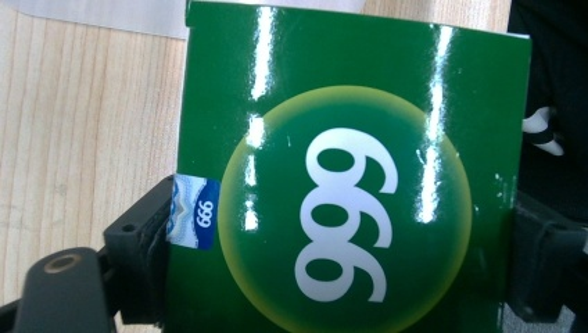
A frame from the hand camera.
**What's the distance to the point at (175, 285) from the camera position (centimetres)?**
7.0 centimetres

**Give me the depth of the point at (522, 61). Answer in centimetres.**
6.5 centimetres

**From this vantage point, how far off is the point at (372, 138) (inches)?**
2.6 inches

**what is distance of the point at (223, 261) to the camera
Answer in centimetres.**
6.9 centimetres

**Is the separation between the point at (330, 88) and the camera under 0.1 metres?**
yes

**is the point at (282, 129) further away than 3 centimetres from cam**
yes

